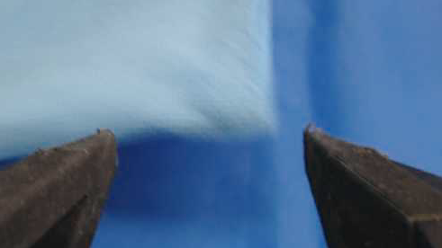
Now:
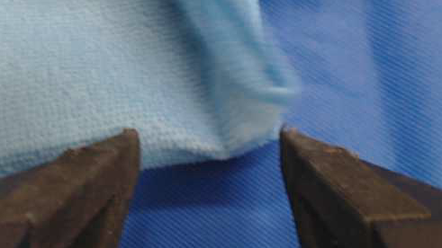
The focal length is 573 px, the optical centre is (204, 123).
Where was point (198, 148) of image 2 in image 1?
moved
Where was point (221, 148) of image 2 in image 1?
moved
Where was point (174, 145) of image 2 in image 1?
moved
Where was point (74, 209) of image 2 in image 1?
on the gripper
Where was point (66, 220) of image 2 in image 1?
on the gripper
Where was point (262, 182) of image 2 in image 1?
on the gripper
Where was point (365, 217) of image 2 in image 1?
on the gripper
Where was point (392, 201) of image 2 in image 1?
on the gripper
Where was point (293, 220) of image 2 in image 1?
on the gripper
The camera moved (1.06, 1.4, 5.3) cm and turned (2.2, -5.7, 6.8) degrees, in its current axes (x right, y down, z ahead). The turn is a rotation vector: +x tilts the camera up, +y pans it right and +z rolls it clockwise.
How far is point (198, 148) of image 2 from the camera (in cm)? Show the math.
Same point in image 1: it moved, so can't triangulate
Depth ≈ 15.1 cm
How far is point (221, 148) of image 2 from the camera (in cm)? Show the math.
Same point in image 1: it moved, so can't triangulate
Depth ≈ 15.3 cm
